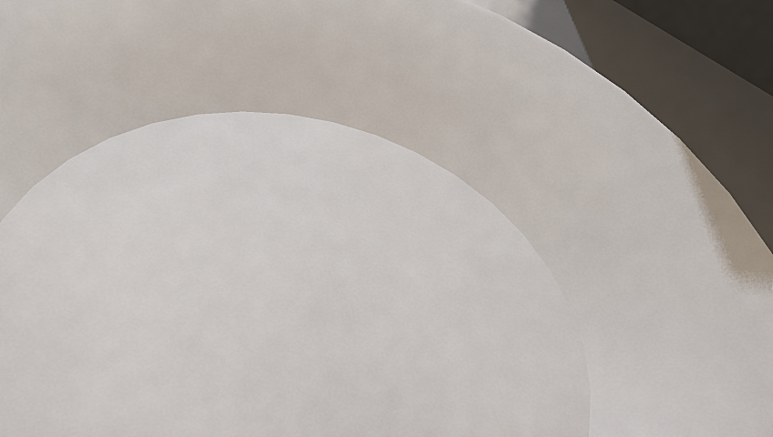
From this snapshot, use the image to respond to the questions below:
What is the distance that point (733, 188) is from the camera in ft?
1.06

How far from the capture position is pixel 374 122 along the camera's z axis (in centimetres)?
29.5

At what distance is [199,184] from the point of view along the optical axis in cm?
26.6

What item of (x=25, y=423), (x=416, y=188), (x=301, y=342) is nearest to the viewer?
(x=25, y=423)

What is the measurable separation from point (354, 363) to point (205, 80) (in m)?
0.10

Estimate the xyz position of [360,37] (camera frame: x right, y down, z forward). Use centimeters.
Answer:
(-0.8, -5.3, 30.6)

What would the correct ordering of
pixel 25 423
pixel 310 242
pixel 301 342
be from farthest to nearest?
pixel 310 242, pixel 301 342, pixel 25 423

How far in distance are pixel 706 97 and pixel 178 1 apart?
0.580 feet

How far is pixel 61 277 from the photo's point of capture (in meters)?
0.24

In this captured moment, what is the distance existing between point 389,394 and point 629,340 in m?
0.07

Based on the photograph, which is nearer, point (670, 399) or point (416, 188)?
point (670, 399)

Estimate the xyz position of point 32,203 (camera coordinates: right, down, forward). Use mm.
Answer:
(-85, -4, 249)

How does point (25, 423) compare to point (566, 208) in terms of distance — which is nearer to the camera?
point (25, 423)

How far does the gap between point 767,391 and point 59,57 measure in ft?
0.64

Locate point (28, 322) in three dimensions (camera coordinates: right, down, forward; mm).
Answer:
(-78, 23, 227)

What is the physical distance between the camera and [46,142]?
260 mm

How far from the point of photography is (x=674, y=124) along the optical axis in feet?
1.11

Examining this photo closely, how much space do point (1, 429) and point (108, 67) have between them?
4.22 inches

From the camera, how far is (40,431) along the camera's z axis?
0.21 meters

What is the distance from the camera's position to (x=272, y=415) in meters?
0.23

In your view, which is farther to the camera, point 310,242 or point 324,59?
point 324,59

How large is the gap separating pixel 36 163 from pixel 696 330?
16.9 centimetres

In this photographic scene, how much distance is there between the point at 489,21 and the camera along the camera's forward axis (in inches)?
12.39
